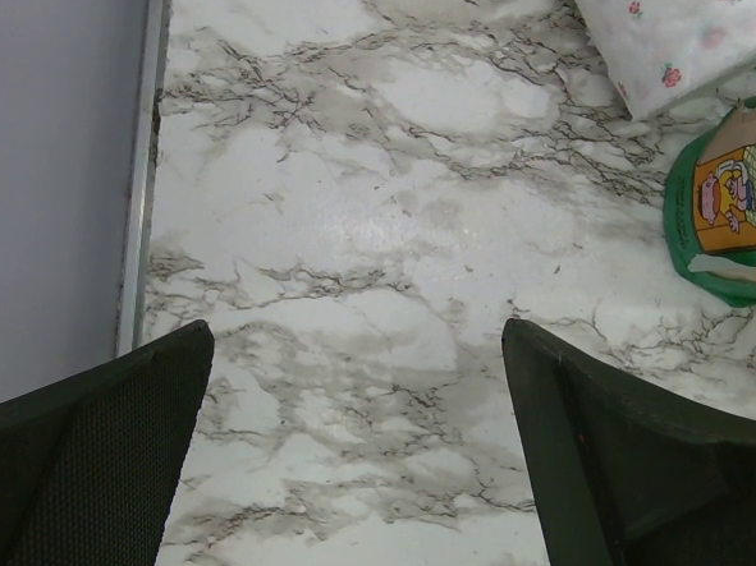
how far is the green snack bag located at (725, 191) off the gripper centerline, left or right?
A) 18 cm right B) 18 cm left

A

How far forward must the end effector still travel before its fingertips come level with the green snack bag?
A) 16 cm B) 10 cm

B

